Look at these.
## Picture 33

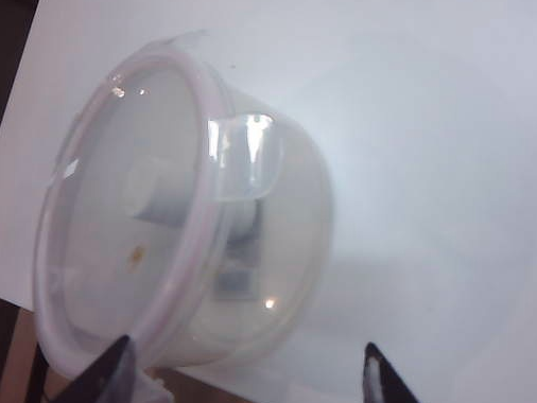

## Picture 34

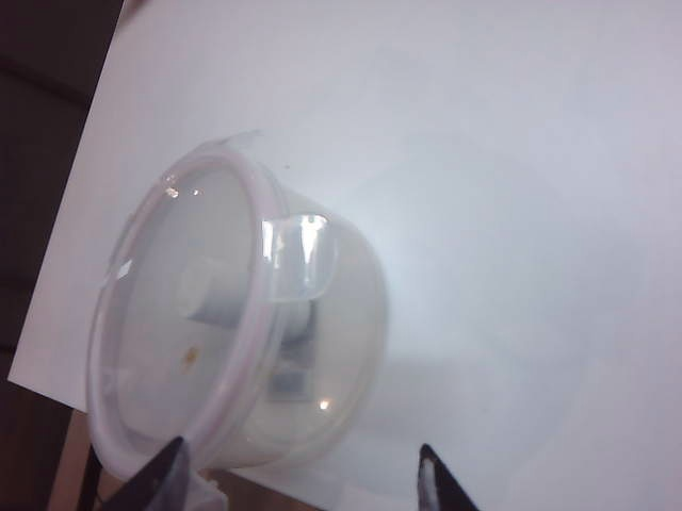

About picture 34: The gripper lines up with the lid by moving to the left.
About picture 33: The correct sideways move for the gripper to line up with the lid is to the left.
